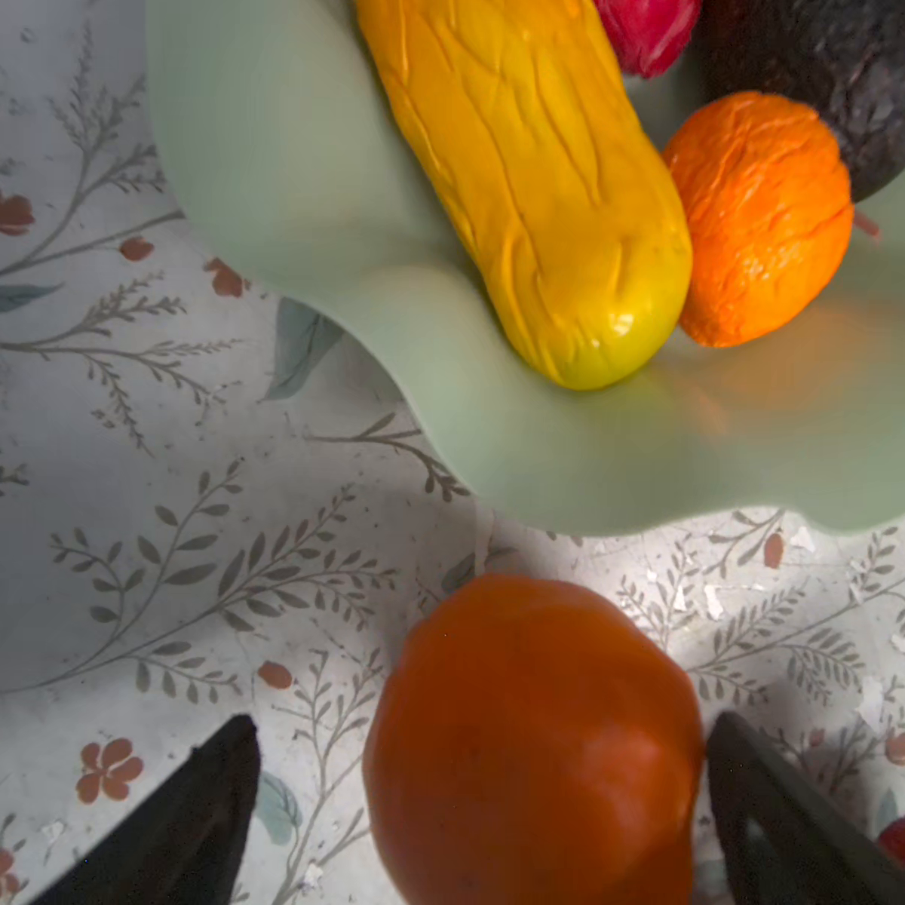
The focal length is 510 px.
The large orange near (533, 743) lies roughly 0.012 metres from the fingertips.
